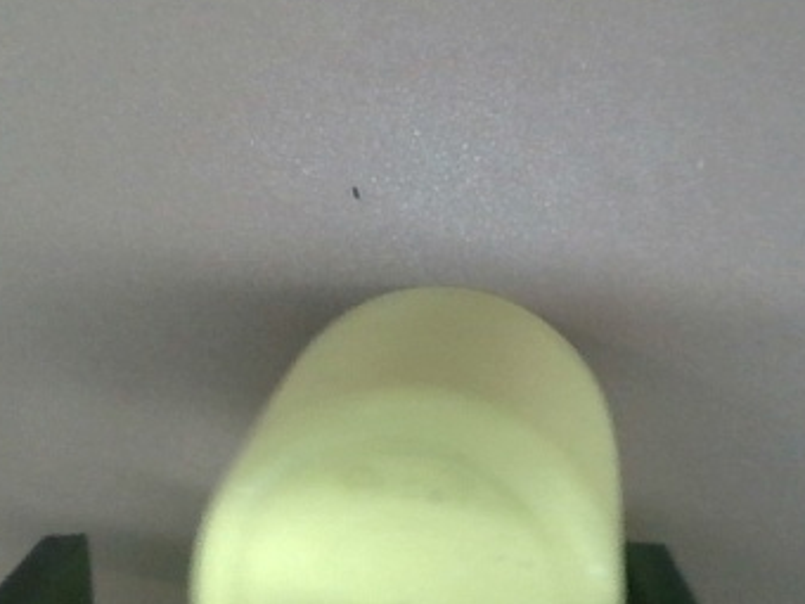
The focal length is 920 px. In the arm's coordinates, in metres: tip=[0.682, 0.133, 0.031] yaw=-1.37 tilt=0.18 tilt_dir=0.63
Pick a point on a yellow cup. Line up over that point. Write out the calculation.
Yellow cup: at (410, 574)
Going straight down, the gripper lands at: (364, 567)
Error right in the image ≈ 0.012 m
Error up in the image ≈ 0.014 m
Image right, in the arm's axes = (cos(yaw), sin(yaw)) = (cos(-1.37), sin(-1.37)) = (0.199, -0.980)
Image up, in the arm's axes = (-sin(yaw), cos(yaw)) = (0.980, 0.199)
Move = error right × image right + error up × image up = 0.012 × (0.199, -0.980) + 0.014 × (0.980, 0.199) = (0.016, -0.009) m
New position = tip + move = (0.682, 0.133) + (0.016, -0.009) = (0.698, 0.124) m
Distance to move = √(0.016² + (-0.009)²) = 0.018 m
Lined up before the move (within 0.02 m)? 0.018 < 0.02, so yes
